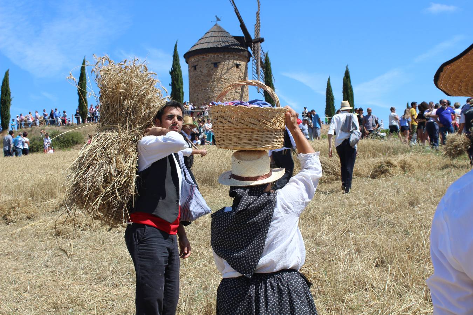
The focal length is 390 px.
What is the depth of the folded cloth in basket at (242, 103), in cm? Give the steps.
Edge pixels: (210, 102), (271, 104)
Actual span ≈ 37.9 cm
Apparent span = sqrt((271 - 210)^2 + (104 - 102)^2) = 61 px
Depth = focal length * actual span / apparent span = 390 * 37.9 / 61 = 242.3 cm
